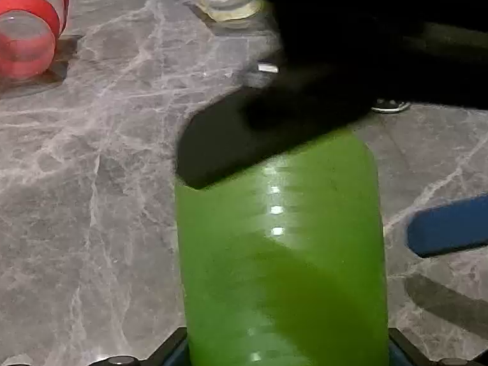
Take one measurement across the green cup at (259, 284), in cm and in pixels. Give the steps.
True size ~ 5.7 cm
Endpoints: (184, 292), (384, 273)
Size in pixels = sqrt((384 - 184)**2 + (292 - 273)**2) = 201 px
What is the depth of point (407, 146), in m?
0.27
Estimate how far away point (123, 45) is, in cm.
31.5
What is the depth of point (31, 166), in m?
0.22
